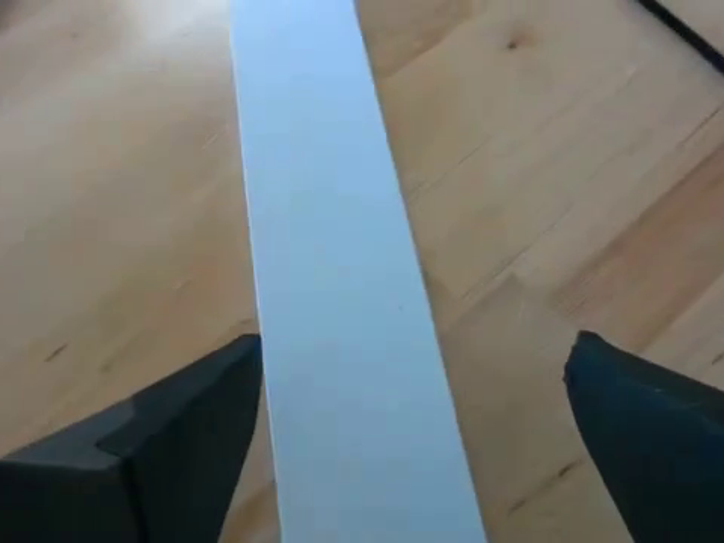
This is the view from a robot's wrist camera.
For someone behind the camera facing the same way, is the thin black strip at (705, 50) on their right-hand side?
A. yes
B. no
A. yes
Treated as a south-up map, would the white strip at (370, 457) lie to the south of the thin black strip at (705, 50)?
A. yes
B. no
B. no
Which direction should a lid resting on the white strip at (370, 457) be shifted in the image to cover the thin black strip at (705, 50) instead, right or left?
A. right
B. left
A. right
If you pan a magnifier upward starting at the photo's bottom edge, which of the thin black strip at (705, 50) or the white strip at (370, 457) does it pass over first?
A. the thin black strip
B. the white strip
B. the white strip
